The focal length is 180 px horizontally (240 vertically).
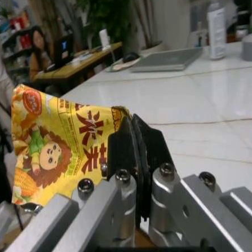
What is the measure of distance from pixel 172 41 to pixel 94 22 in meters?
1.266

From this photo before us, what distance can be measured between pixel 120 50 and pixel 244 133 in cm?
193.1

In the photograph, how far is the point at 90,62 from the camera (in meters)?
1.867

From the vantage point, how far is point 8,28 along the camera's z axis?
306.8cm

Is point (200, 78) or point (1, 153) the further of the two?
point (1, 153)

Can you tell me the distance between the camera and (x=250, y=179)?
12.26 inches

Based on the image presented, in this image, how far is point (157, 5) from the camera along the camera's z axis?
2.823 meters

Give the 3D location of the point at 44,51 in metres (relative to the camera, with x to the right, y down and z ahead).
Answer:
(-1.171, -0.793, 2.509)

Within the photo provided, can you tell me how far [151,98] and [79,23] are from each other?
3.240m

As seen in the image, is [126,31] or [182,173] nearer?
[182,173]

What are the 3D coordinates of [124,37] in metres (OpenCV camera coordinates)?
(-0.026, -1.178, 3.203)

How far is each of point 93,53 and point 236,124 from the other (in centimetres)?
191.1

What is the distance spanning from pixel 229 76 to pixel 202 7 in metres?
1.570

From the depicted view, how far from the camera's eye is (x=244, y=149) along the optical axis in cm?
36.1

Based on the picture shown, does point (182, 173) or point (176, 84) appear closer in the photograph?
point (182, 173)

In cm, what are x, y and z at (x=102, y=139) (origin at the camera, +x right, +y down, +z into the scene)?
(-2.0, 0.8, 15.2)

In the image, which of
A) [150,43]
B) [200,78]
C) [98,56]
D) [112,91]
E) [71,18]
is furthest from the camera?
[71,18]

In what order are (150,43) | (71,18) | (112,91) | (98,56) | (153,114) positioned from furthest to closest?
(71,18) > (150,43) > (98,56) > (112,91) > (153,114)

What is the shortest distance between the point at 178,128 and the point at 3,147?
1.508 meters

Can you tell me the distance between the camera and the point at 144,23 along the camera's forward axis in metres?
2.873

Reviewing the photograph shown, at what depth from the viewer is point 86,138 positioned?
0.152 meters

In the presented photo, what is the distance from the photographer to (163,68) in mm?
827

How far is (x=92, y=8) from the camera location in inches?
114.48
